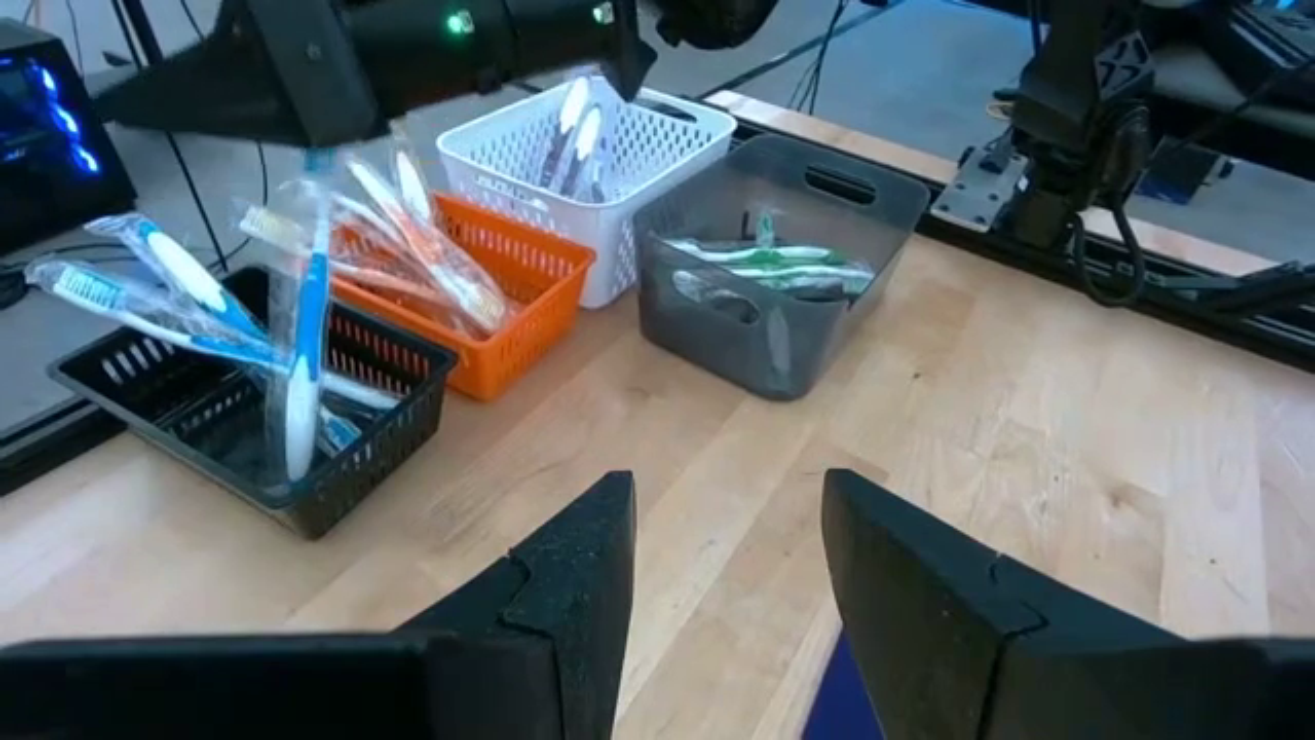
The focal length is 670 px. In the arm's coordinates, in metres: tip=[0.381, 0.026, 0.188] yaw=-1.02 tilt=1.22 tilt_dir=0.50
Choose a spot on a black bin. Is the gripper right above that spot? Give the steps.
Black bin: pixel (245, 430)
Going straight down, the gripper lands: below the image
Error right in the image ≈ -0.208 m
Error up in the image ≈ 0.177 m
Image right, in the arm's axes = (cos(yaw), sin(yaw)) = (cos(-1.02), sin(-1.02)) = (0.523, -0.852)
Image up, in the arm's axes = (-sin(yaw), cos(yaw)) = (0.852, 0.523)
Move = error right × image right + error up × image up = -0.208 × (0.523, -0.852) + 0.177 × (0.852, 0.523) = (0.042, 0.270) m
Goal = tip + move = (0.381, 0.026) + (0.042, 0.270) = (0.423, 0.296) m
Length of the move = √(0.042² + 0.270²) = 0.273 m
Lined up (within 0.02 m)? 0.273 ≥ 0.02, so no
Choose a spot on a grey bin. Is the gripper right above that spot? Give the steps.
Grey bin: pixel (765, 288)
Going straight down, the gripper lands: below the image
Error right in the image ≈ 0.058 m
Error up in the image ≈ 0.234 m
Image right, in the arm's axes = (cos(yaw), sin(yaw)) = (cos(-1.02), sin(-1.02)) = (0.523, -0.852)
Image up, in the arm's axes = (-sin(yaw), cos(yaw)) = (0.852, 0.523)
Move = error right × image right + error up × image up = 0.058 × (0.523, -0.852) + 0.234 × (0.852, 0.523) = (0.230, 0.073) m
Goal = tip + move = (0.381, 0.026) + (0.230, 0.073) = (0.611, 0.099) m
Length of the move = √(0.230² + 0.073²) = 0.241 m
Lined up (within 0.02 m)? 0.241 ≥ 0.02, so no
